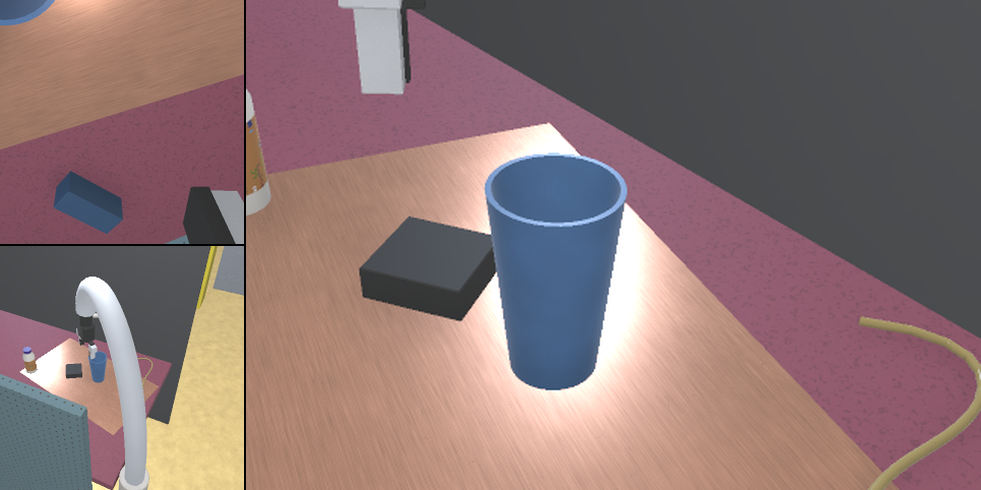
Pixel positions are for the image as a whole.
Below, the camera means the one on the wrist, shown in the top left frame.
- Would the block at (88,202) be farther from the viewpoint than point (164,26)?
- Yes.
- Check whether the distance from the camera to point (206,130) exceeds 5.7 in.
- Yes.
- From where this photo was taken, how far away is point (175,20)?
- 280 mm.
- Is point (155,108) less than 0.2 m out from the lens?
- No.
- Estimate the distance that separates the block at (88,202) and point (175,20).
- 206 mm.
